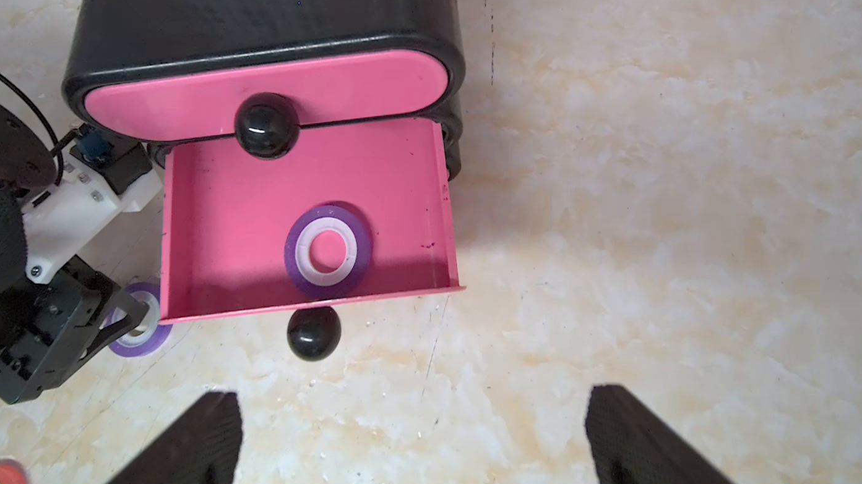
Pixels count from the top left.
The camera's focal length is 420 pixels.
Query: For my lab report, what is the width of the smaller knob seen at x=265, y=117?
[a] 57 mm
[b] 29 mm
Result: b
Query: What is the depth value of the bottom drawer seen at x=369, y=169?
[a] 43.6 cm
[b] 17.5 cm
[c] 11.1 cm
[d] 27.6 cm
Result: d
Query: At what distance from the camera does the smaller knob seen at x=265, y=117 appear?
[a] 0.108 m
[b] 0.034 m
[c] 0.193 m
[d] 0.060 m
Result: c
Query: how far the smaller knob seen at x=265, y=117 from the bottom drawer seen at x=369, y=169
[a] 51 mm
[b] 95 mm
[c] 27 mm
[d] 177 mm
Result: b
